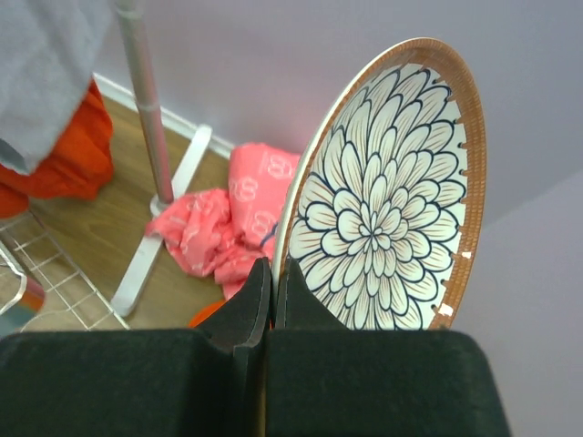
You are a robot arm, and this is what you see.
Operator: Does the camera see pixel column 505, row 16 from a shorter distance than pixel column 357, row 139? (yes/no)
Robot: no
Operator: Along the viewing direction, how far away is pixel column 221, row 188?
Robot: 65.8 cm
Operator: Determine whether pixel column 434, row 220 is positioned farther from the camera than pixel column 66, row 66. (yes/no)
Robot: no
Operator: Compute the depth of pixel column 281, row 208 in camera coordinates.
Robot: 57.8 cm
